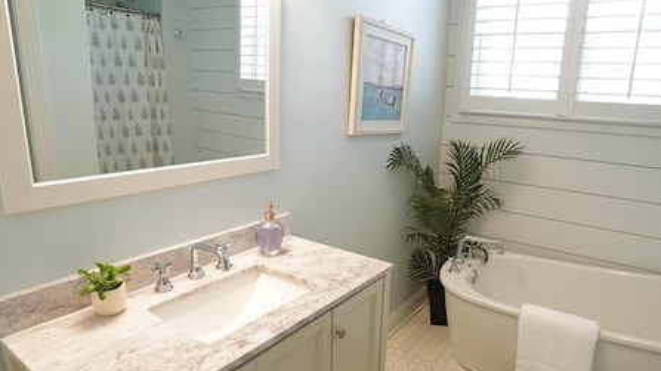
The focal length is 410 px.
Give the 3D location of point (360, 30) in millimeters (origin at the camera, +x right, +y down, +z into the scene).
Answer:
(146, -718, 1929)

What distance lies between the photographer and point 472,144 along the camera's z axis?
2.77 m

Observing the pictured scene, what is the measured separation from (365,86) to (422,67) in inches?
27.2

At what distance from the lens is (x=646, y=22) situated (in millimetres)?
2066

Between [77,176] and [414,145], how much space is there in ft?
6.26

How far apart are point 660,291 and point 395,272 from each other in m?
1.54

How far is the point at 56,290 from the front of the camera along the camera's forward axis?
1141 mm

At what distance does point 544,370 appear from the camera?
170cm

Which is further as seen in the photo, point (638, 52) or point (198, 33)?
point (638, 52)

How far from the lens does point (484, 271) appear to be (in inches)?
95.0

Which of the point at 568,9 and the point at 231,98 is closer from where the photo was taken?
the point at 231,98

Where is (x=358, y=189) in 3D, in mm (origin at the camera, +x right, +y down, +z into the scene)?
(159, 27, 2190)

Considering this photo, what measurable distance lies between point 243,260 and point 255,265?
0.07m

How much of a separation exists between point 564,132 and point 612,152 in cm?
30

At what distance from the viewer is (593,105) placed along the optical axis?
2.28m

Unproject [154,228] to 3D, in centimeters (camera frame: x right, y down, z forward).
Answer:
(-54, 14, 135)

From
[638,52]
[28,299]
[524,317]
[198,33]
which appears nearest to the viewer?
[28,299]

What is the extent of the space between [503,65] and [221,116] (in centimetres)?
190

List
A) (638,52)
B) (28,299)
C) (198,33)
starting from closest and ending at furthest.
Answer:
(28,299)
(198,33)
(638,52)

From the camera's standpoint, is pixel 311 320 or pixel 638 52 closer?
pixel 311 320

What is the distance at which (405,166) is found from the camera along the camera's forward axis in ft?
8.22

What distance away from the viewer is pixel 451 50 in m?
2.79

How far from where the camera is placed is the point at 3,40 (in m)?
1.01
